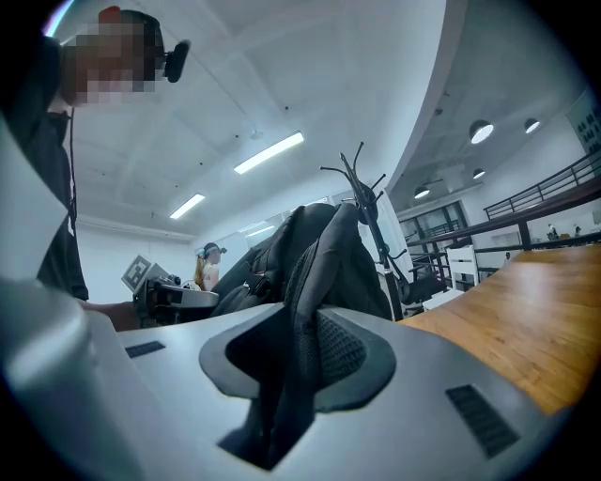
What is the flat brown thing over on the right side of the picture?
It is a wooden tabletop.
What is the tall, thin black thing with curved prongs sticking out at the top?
It is a coat rack.
What's the z-distance of point (177,163) from the camera in feet? Roughly is fine. Return JSON.
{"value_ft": 7}
Verify: the rack located at (367,201) has smaller depth from the camera than point (197,216). Return JSON.
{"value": true}
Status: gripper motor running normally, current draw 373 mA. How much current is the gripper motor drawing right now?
The gripper motor is drawing 373 mA.
Distance of point (278,166) relative to the rack located at (367,201) in feet? Roughly is fine. Return JSON.
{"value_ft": 9}
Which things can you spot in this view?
I can see a person in a cap, another person further back, a black bag, a coat rack, a wooden table, a white chair, railings and ceiling lights.
